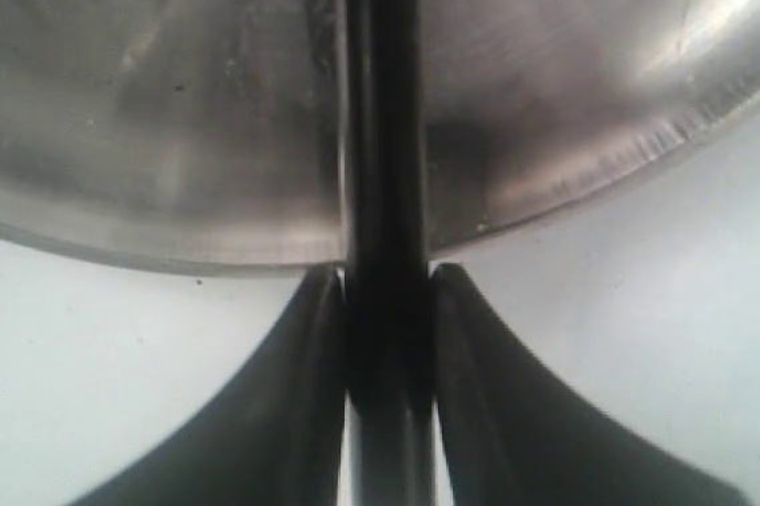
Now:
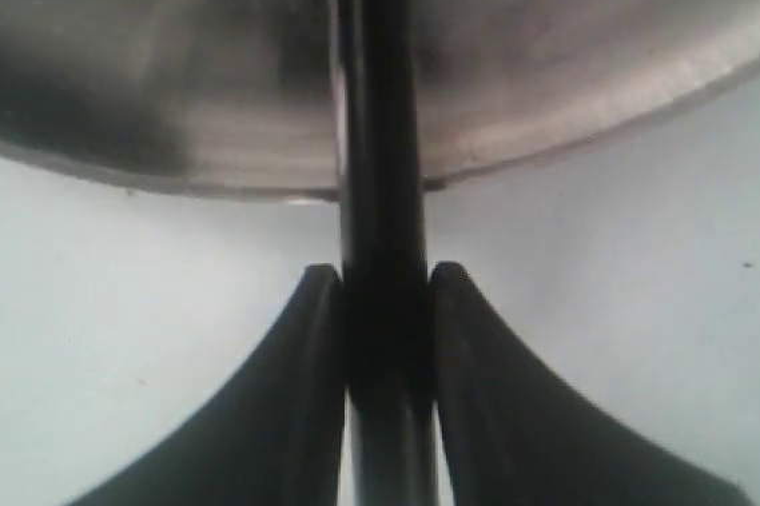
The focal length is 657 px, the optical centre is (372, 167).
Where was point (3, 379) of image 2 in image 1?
[86, 458]
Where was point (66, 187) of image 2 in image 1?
[138, 284]
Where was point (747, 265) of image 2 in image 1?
out of view
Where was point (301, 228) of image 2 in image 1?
hidden
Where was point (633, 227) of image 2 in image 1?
[657, 284]
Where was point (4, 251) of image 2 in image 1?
[86, 344]
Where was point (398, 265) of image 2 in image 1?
moved
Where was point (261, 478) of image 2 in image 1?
on the gripper
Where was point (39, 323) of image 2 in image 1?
[117, 406]
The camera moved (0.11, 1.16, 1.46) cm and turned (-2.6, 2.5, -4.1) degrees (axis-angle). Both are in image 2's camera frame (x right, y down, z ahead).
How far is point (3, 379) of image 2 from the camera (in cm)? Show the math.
In image 1: (86, 458)
Lens distortion: small
Corrected for the turn = (86, 458) rotated by (2.6, -2.5, 4.1) degrees = (38, 407)
Shift in x = 38 - 3 = 35 px
Pixels from centre = 38 - 372 = -334 px
Depth = (focal length * move right - pixels from centre * move ahead) / shift = (657 * 0.11 - (-334) * 1.46) / 35 = (72.27 - (-487.64)) / 35 = 559.91 / 35 = 16.0 cm
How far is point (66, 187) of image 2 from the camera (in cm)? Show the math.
In image 1: (138, 284)
Lens distortion: small
Corrected for the turn = (138, 284) rotated by (2.6, -2.5, 4.1) degrees = (100, 237)
Shift in y = 237 - 187 = 50 px
Pixels from centre = 237 - 167 = 70 px
Depth = (focal length * move down - pixels from centre * move ahead) / shift = (657 * 1.16 - 70 * 1.46) / 50 = (762.12 - 102.2) / 50 = 659.92 / 50 = 13.2 cm
